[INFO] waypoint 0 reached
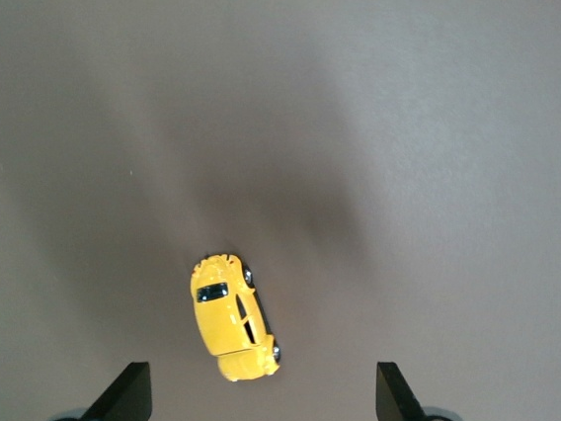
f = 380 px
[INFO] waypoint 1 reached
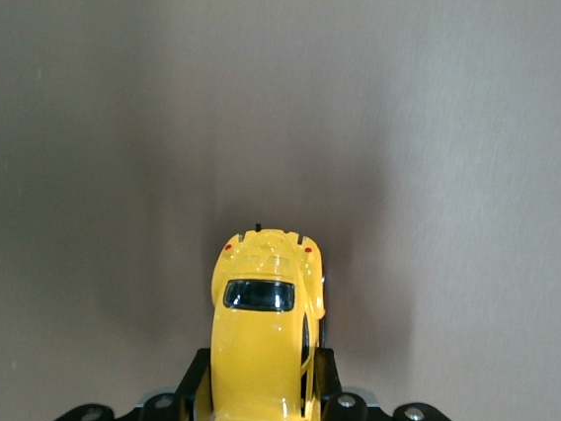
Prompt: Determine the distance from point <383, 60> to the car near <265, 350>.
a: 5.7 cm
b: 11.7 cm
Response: b

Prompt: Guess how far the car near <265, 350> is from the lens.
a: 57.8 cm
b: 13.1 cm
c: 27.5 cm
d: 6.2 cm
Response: b

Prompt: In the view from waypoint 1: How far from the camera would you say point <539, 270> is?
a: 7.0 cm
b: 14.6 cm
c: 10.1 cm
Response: b

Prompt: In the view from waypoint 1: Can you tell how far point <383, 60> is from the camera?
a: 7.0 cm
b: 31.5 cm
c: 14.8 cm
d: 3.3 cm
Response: c

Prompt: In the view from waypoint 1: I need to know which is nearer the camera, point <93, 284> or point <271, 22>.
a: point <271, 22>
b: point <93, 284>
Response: a

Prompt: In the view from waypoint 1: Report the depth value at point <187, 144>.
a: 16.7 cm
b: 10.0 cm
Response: a

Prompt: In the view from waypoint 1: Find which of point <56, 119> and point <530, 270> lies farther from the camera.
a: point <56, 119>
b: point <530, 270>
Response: a

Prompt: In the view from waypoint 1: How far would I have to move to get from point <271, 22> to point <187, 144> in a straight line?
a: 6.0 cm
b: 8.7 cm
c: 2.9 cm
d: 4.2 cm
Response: a

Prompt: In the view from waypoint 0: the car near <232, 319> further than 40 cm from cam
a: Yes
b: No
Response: b

